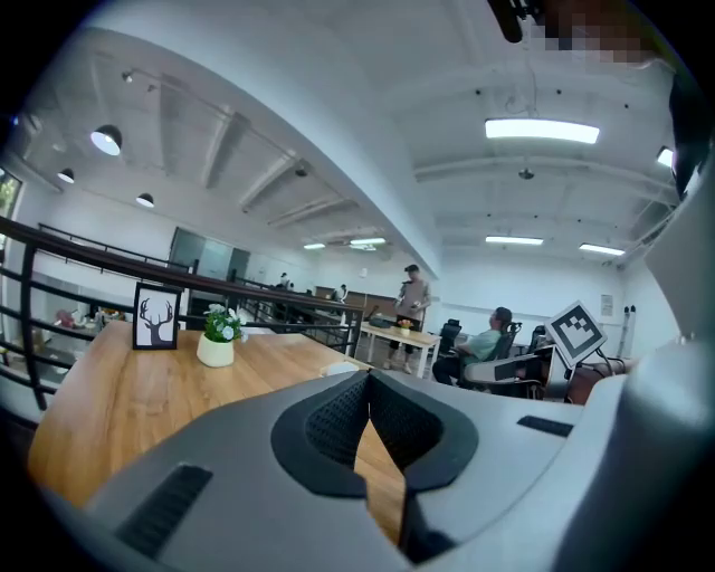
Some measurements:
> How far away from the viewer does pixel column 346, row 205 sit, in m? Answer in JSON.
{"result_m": 4.07}
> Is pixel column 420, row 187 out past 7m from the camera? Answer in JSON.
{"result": false}
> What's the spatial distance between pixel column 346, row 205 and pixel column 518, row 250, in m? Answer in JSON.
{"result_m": 4.89}
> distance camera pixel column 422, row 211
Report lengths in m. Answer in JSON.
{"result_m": 3.19}
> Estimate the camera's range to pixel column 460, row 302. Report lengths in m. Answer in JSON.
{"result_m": 4.37}
